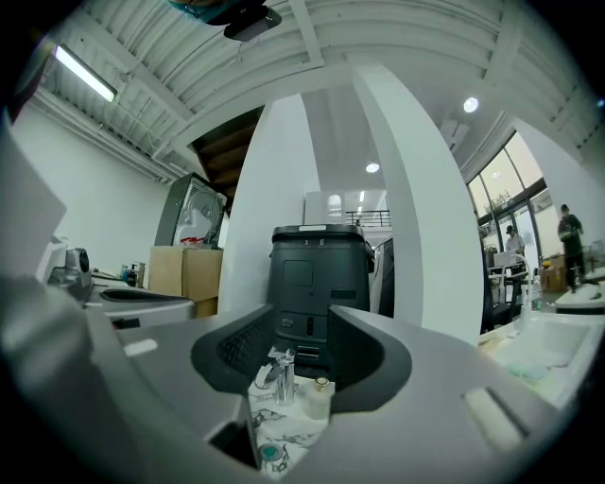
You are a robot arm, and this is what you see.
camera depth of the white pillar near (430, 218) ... 30.1 centimeters.
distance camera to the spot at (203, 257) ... 64.3 centimeters.
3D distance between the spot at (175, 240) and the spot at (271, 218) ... 94.1 centimeters.
